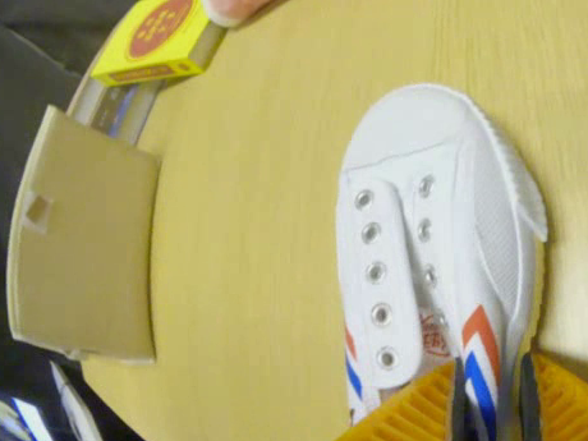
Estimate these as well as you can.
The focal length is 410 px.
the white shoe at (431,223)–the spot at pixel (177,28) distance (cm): 55.2
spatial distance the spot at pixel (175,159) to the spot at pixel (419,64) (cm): 33.9
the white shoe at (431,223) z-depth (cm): 14.6
